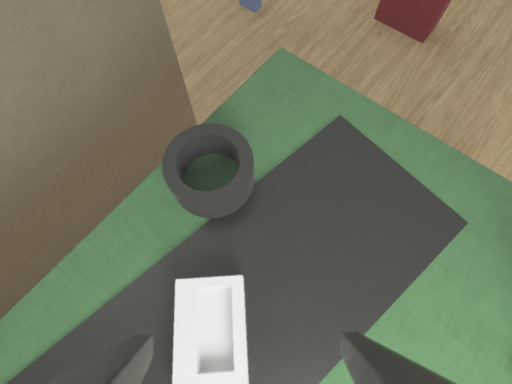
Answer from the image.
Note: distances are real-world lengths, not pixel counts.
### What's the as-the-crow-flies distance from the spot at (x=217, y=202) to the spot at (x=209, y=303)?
11.1 cm.

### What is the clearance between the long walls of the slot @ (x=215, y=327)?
3.6 cm.

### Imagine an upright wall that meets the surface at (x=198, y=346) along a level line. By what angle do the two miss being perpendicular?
79°.

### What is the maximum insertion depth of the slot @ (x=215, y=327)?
1.7 cm.

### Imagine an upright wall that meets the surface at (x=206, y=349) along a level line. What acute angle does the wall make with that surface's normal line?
0°.

